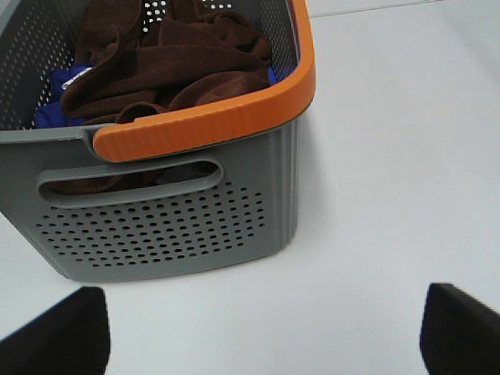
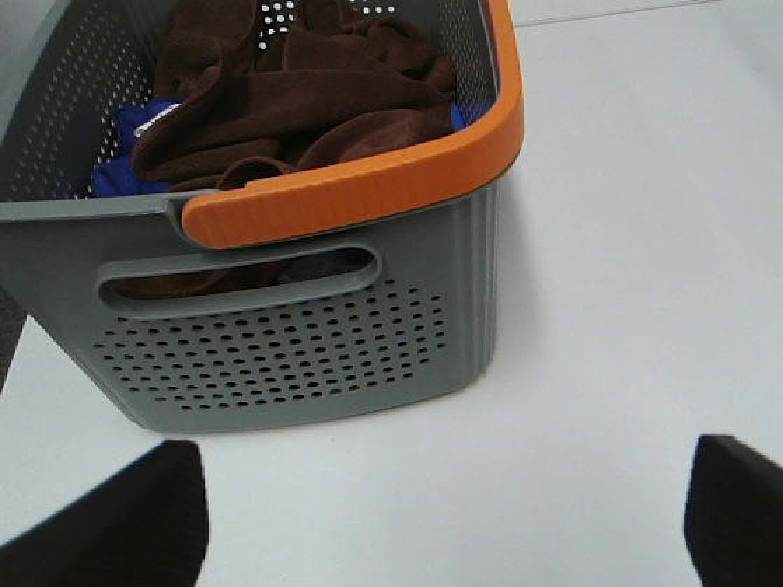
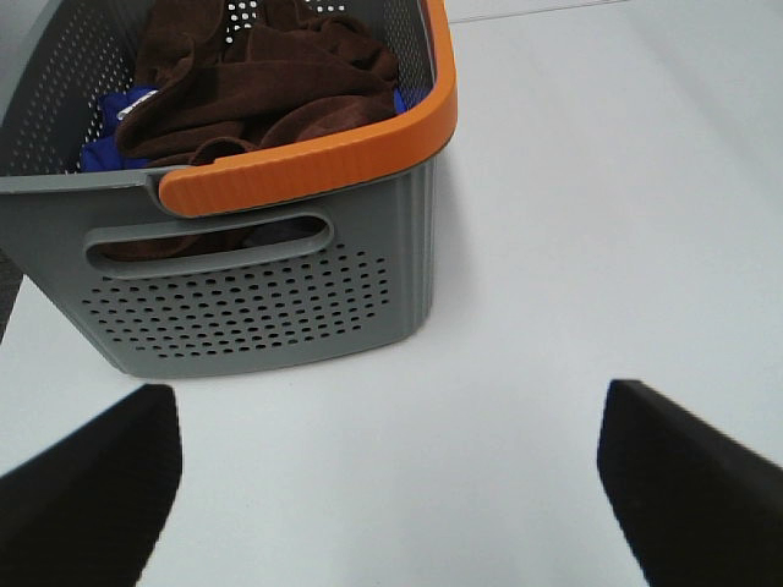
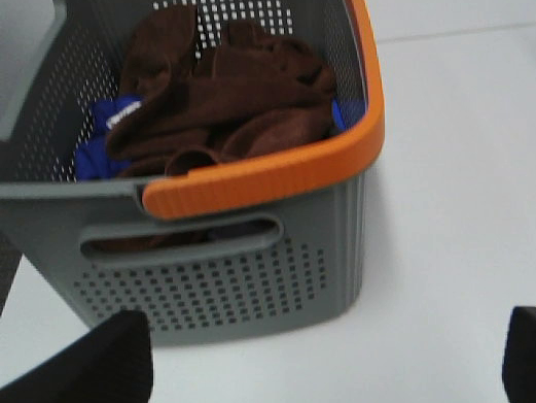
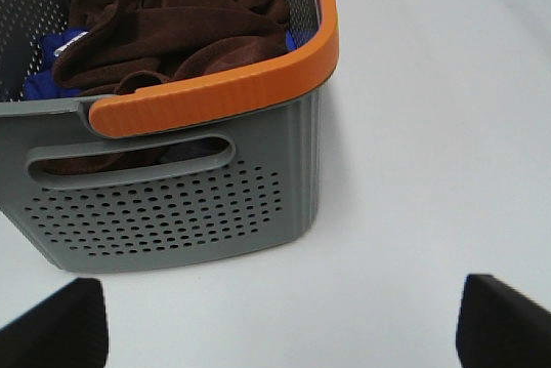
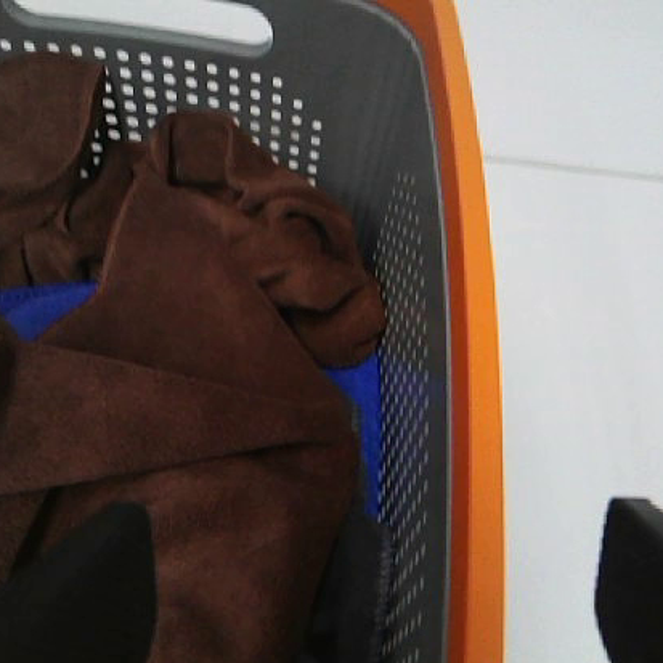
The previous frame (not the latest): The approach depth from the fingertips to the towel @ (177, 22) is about 34.7 cm.
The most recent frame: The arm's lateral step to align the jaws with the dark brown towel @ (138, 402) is 8.0 cm left.
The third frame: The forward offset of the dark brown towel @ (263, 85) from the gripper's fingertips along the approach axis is 34.3 cm.
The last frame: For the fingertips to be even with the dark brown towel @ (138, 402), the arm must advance 15.3 cm.
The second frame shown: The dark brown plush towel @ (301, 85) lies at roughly 43.0 cm from the camera.
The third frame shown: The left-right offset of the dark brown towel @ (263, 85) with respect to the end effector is 8.3 cm left.
